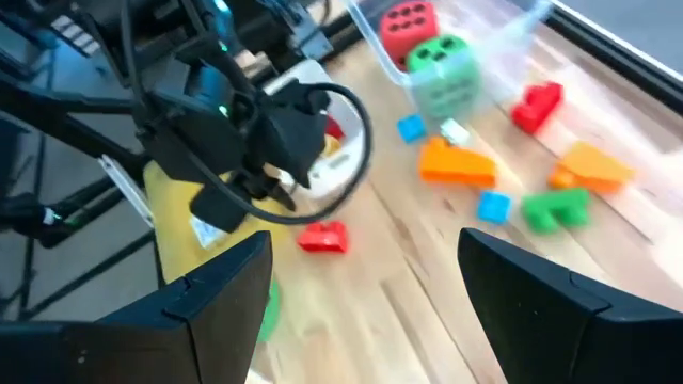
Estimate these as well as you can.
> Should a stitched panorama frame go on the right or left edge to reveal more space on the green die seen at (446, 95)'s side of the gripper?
right
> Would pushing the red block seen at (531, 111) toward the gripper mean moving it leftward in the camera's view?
yes
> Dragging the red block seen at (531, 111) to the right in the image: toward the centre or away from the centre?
away from the centre
